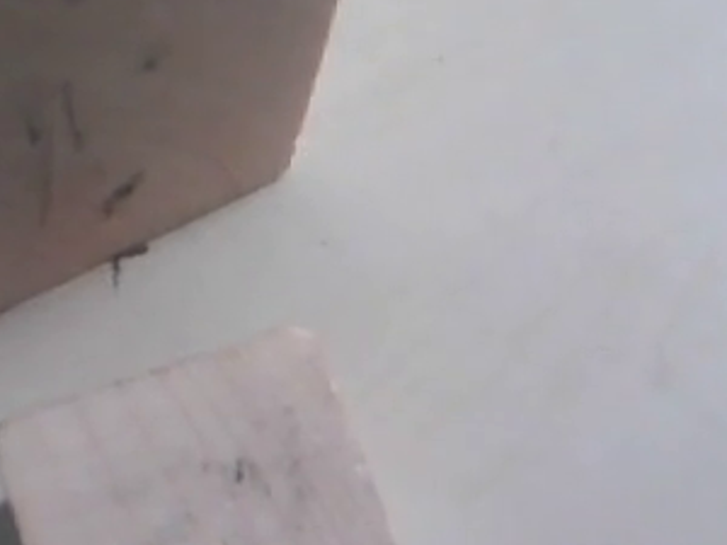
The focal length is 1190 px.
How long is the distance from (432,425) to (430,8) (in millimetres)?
73

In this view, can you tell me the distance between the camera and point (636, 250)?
195mm

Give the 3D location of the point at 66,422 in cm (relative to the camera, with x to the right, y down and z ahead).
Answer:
(-3.2, 1.6, 12.8)

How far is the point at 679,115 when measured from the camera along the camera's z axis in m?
0.206

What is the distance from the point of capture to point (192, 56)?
0.449 ft

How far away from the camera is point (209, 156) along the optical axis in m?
0.164

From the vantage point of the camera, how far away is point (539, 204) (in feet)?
0.639

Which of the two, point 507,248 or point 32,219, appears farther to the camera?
point 507,248

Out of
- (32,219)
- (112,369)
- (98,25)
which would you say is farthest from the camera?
(112,369)

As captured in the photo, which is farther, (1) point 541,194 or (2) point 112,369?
(1) point 541,194

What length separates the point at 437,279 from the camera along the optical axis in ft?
0.612

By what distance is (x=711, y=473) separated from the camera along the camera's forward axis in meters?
0.182

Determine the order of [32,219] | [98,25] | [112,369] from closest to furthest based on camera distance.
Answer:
[98,25]
[32,219]
[112,369]

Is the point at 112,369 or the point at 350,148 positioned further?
the point at 350,148

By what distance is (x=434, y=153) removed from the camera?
19.5cm

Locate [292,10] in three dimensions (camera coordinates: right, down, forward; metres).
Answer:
(-0.008, -0.031, 0.141)

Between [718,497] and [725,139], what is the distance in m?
0.061

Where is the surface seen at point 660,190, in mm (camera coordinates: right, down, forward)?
(48, -13, 200)

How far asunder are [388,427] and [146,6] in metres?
0.078

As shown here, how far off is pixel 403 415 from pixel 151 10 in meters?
0.077

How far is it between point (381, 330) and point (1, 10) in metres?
0.088

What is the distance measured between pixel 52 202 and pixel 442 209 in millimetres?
67

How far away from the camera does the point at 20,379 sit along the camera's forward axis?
168 millimetres
